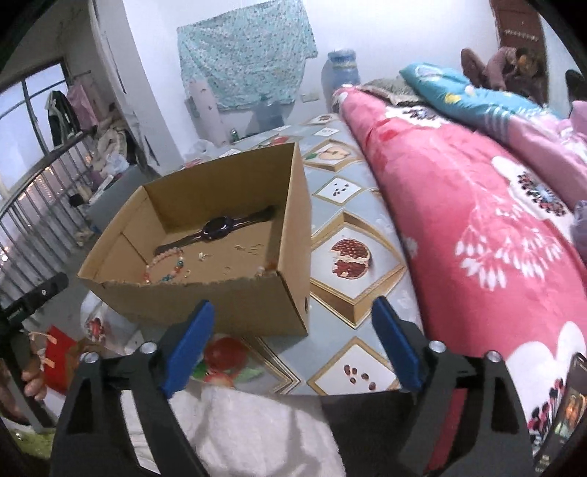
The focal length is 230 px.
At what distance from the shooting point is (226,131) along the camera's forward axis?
207.6 cm

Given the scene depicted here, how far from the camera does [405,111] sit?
51.9 centimetres

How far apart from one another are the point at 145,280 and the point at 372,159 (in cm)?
51.5

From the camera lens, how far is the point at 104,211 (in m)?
1.21

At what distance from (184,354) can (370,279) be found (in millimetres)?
214

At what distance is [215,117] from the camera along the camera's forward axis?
1.90m

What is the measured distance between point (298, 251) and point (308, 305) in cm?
6.6

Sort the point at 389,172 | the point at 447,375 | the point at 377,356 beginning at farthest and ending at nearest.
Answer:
the point at 389,172, the point at 377,356, the point at 447,375

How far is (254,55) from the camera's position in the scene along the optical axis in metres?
1.56

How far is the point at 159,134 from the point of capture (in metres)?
1.60

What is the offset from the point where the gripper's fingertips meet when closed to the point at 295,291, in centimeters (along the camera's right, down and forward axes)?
(0.3, 0.2, 4.5)

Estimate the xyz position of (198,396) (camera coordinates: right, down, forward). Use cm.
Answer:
(-10.7, 17.7, 20.0)

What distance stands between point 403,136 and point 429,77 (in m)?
0.41

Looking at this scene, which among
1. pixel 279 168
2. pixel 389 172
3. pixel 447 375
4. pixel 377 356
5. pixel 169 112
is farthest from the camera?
pixel 169 112

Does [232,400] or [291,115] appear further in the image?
[291,115]

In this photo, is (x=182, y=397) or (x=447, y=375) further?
(x=182, y=397)

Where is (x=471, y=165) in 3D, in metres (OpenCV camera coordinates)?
(0.325, -0.139, 0.291)

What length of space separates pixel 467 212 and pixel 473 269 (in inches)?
3.44

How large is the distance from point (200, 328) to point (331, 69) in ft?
7.67

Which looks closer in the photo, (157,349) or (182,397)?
(157,349)

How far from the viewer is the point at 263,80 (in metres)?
1.76

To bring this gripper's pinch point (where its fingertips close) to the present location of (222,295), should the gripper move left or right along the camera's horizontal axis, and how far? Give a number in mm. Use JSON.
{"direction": "left", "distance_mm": 54}

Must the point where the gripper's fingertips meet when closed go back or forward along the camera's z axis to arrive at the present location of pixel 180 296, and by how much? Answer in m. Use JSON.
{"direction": "forward", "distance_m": 0.043}

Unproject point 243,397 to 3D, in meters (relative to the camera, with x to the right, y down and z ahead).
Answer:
(-0.050, 0.160, 0.190)

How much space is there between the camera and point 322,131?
0.57 metres

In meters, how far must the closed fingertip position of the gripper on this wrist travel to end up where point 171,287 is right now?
0.10

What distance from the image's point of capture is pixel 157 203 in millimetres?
373
